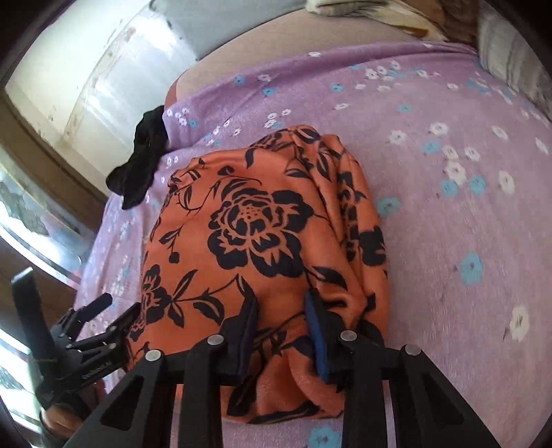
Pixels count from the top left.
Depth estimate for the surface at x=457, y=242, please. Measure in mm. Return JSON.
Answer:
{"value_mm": 110}
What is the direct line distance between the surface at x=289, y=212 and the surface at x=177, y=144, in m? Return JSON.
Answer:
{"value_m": 0.537}
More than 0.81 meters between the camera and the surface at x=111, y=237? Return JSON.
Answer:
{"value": false}
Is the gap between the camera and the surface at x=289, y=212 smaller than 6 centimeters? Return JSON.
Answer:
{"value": false}
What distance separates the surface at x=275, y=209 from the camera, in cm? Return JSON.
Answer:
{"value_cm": 14.1}
